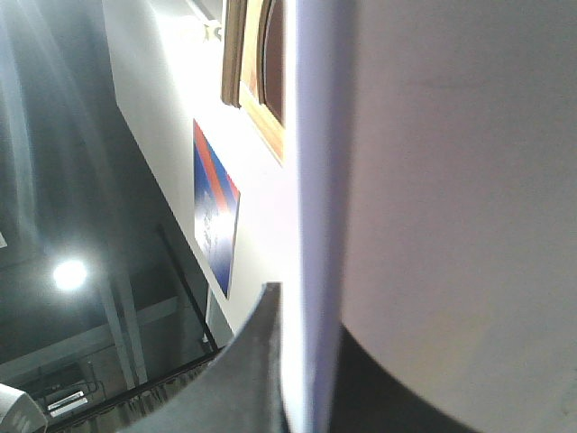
Q: what is distance of pixel <270, 364> to the camera
A: ~3.0 inches
Q: Pixel <334, 345> and pixel <530, 345>: which one is nearer to the camera?
A: Pixel <334, 345>
Q: I'd like the distance from the camera to pixel <347, 390>.
A: ~2.7 inches
Q: Can you tell how far pixel <224, 407> is from the camera?
A: ~2.5 inches
